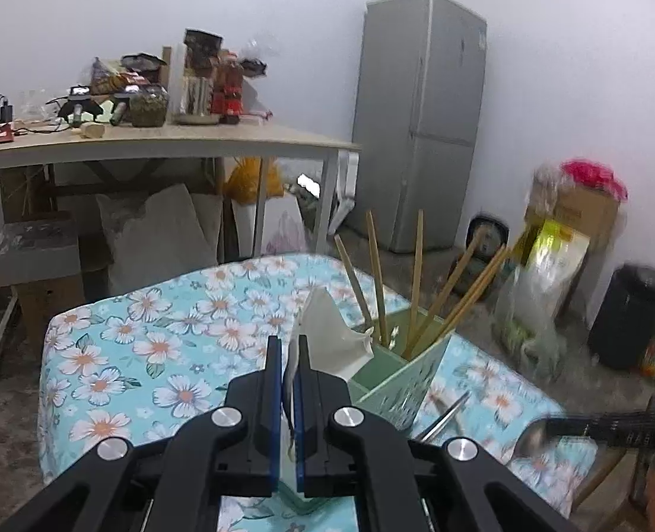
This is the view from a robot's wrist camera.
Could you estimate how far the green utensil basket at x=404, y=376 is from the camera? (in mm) 289 millimetres
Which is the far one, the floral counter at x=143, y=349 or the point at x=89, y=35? the point at x=89, y=35
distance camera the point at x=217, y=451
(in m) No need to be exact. 0.07 metres
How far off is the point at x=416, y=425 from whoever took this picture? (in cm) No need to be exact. 40 centimetres
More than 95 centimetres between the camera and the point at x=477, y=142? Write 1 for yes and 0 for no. 1
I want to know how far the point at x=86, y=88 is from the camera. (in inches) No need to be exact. 39 inches
